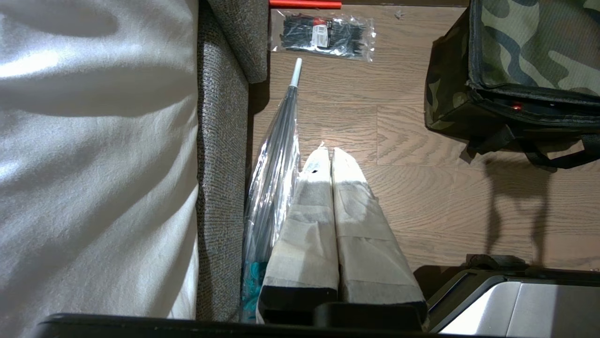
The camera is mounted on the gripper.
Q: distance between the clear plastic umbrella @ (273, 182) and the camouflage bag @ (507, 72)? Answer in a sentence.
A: In the real scene, the clear plastic umbrella @ (273, 182) and the camouflage bag @ (507, 72) are separated by 44.9 centimetres, point to point.
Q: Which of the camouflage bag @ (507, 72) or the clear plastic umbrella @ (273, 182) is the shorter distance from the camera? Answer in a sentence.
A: Between the camouflage bag @ (507, 72) and the clear plastic umbrella @ (273, 182), the one closer to the camera is the camouflage bag.
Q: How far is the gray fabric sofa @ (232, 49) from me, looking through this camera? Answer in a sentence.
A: Judging by eye, the gray fabric sofa @ (232, 49) is 40.9 centimetres from the camera.
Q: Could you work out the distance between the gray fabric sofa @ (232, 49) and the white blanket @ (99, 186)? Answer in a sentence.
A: distance from the gray fabric sofa @ (232, 49) to the white blanket @ (99, 186) is roughly 29.9 centimetres
